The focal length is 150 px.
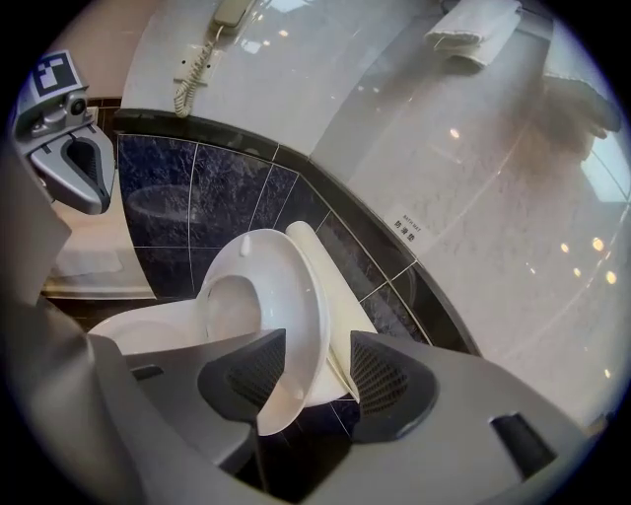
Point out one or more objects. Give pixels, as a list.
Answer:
- raised toilet seat (285, 326)

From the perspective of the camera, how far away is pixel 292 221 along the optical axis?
1.735 feet

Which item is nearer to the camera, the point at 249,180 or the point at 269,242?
the point at 269,242

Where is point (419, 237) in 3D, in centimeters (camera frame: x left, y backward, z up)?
(-17.8, -22.7, 3.5)

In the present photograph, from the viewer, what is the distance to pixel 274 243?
0.585ft

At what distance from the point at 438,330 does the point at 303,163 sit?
57.5cm

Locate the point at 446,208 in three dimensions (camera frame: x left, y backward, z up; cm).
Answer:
(-21.0, -19.1, 8.0)

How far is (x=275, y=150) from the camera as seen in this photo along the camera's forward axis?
38.7 cm

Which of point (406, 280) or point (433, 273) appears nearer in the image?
point (433, 273)

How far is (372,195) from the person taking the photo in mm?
294

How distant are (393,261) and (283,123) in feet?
1.52

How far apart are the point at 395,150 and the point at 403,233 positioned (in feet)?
0.57

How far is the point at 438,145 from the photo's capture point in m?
0.18

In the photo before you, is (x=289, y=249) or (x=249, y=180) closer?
(x=289, y=249)

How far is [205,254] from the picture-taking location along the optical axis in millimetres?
565

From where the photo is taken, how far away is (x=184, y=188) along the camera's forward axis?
33.8 cm

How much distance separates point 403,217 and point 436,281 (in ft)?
0.41

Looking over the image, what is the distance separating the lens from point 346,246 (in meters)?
0.35
